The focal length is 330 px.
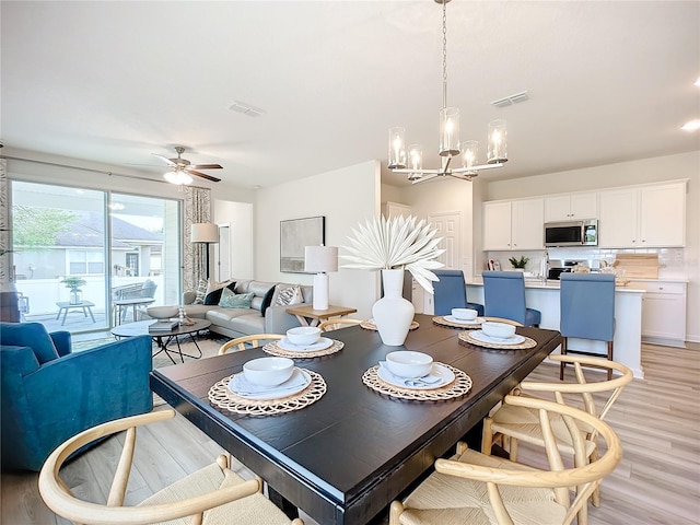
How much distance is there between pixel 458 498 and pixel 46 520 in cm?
193

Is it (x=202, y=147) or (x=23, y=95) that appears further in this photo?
(x=202, y=147)

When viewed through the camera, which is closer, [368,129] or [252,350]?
[252,350]

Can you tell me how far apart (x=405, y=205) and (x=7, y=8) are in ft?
18.6

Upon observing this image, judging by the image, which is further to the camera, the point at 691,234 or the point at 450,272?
the point at 691,234

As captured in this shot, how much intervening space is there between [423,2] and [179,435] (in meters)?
3.17

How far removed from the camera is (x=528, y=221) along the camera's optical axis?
5.65 m

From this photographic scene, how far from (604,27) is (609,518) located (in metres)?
2.76

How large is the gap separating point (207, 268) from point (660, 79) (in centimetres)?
664

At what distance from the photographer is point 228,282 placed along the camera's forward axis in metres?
5.79

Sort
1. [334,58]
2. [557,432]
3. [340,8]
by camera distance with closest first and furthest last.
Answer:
1. [557,432]
2. [340,8]
3. [334,58]

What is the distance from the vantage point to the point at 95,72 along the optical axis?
257 centimetres

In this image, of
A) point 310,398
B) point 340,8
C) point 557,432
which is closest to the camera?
point 310,398

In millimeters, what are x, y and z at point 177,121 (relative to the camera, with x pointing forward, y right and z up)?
(3516, -1854, 1513)

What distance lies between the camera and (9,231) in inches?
170

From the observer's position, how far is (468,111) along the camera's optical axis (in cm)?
321

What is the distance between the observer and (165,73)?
2590mm

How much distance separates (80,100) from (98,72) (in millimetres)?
698

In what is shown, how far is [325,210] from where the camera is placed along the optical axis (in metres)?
5.64

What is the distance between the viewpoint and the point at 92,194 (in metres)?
5.11

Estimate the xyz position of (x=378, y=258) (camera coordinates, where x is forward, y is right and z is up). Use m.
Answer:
(1.68, 0.15, 0.02)

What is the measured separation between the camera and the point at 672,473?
1873mm

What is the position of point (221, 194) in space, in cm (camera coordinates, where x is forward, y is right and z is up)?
(652, -256, 136)
